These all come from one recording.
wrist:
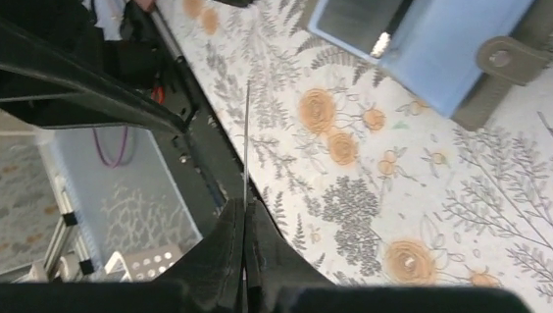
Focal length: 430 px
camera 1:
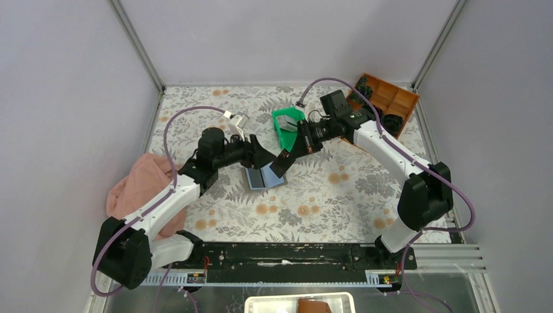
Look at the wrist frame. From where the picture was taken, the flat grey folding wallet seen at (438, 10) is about 0.284 m away.
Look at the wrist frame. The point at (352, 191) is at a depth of 0.364 m.
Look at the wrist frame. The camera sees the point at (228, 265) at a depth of 0.084 m.
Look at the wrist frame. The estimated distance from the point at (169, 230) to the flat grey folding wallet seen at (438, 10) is 0.439 m.
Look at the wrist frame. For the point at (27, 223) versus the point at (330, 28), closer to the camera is the point at (330, 28).
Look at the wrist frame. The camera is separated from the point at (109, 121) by 0.169 m.
